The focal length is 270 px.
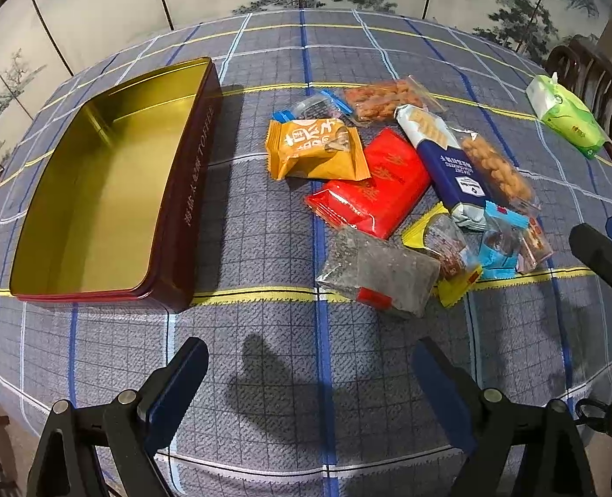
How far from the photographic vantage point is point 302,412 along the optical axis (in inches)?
5.06

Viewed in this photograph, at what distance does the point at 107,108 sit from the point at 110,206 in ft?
0.483

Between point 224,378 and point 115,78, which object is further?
point 115,78

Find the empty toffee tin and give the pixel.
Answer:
[106,178]

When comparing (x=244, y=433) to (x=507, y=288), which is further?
(x=507, y=288)

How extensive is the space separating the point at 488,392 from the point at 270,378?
112 mm

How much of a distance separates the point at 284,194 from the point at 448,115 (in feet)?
0.658

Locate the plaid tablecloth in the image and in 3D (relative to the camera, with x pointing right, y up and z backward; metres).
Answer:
(268, 383), at (-0.021, -0.075, -0.135)

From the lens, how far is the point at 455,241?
0.494 feet

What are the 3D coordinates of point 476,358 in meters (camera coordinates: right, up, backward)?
(0.113, -0.071, -0.141)

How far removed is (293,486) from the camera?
107 mm

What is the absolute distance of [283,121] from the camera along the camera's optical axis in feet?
0.698

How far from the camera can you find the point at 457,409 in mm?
63

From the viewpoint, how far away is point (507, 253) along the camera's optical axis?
0.482 ft

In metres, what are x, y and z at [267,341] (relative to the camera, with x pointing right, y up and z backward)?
(-0.022, -0.053, -0.147)

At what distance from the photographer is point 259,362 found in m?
0.141

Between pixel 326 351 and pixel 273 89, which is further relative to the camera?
pixel 273 89

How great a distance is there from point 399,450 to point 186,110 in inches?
13.49

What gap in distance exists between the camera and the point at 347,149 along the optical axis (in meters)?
0.171

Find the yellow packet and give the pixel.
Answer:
(451, 248)
